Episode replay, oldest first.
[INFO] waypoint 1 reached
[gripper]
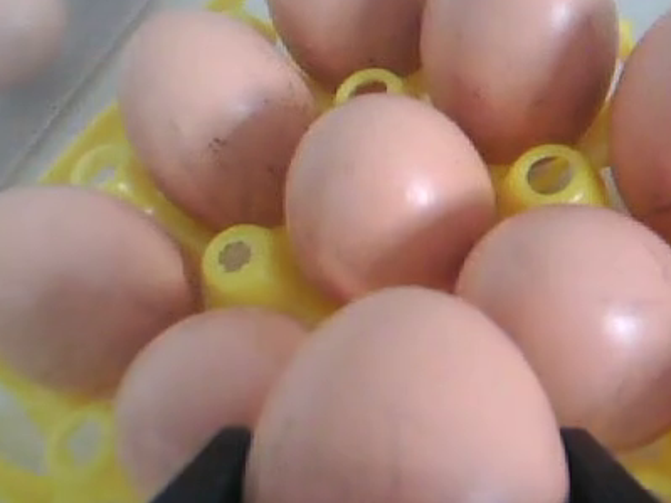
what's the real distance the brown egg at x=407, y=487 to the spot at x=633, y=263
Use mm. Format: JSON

{"result_mm": 63}

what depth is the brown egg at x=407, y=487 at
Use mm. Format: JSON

{"result_mm": 90}

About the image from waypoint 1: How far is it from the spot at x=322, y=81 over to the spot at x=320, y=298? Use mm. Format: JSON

{"result_mm": 62}

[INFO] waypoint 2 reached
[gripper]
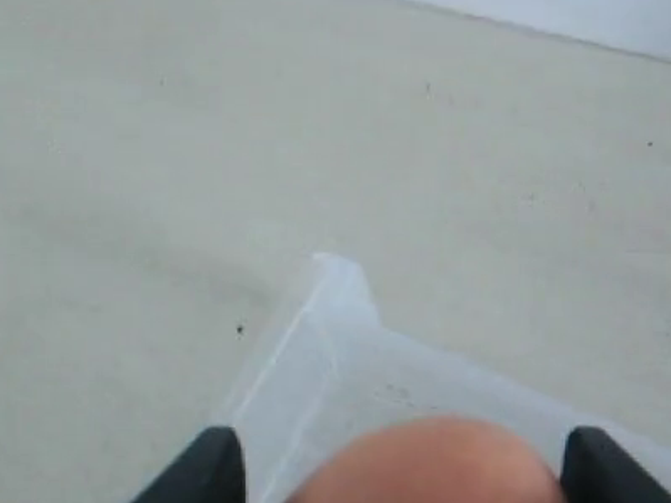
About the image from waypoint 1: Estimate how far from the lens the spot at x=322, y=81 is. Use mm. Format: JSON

{"result_mm": 207}

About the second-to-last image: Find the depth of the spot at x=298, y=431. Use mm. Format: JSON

{"result_mm": 97}

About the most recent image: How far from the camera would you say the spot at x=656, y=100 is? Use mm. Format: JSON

{"result_mm": 404}

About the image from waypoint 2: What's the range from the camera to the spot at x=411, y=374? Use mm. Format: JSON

{"result_mm": 361}

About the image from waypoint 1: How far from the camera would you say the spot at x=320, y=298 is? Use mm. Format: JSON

{"result_mm": 173}

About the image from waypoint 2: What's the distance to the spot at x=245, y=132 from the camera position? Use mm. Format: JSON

{"result_mm": 454}

